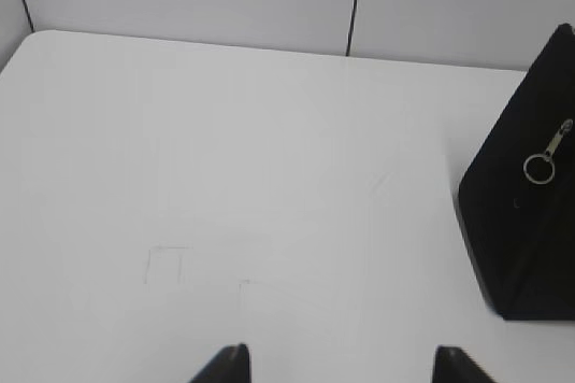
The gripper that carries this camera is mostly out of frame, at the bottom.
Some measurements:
fingertip distance (the bag at (565, 194)): 31 centimetres
